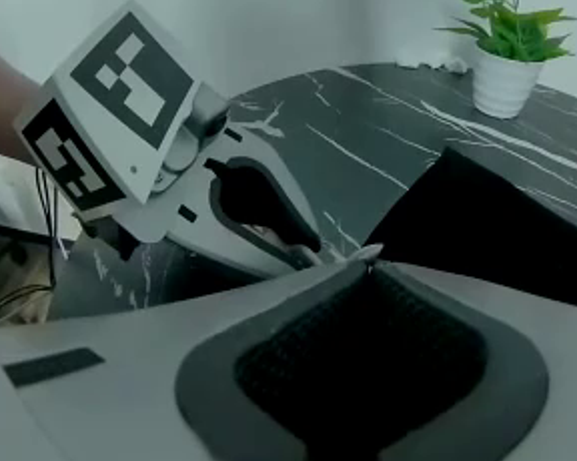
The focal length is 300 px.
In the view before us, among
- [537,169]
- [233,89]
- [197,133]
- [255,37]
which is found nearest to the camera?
[197,133]

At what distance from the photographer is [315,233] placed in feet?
0.758

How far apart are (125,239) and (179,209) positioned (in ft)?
0.111

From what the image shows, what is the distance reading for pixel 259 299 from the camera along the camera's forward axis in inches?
3.77

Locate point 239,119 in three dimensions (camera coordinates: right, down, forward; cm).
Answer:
(-7.4, -15.1, 41.7)

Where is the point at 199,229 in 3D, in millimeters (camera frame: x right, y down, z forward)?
(-51, 1, 183)

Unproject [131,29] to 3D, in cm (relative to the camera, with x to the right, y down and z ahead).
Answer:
(-8.1, -8.6, 12.1)

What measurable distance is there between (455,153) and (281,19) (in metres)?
0.394

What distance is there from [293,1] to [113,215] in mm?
485

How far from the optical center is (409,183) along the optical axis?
298mm

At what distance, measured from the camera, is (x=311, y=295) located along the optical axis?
98 millimetres

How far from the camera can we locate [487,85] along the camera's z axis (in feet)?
1.047

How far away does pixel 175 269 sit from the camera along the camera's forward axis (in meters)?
0.268

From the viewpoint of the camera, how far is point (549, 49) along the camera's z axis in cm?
24.4

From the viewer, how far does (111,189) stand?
13.1 centimetres

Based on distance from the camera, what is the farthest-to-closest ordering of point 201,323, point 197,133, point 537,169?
point 537,169 > point 197,133 > point 201,323

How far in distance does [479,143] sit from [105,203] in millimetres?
381

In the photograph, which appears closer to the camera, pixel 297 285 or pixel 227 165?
pixel 297 285

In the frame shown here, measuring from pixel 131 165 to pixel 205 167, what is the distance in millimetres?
74

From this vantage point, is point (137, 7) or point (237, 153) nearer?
point (137, 7)

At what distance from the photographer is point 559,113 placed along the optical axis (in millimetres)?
331

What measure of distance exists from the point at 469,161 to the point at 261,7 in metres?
0.441

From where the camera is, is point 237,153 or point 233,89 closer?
point 237,153
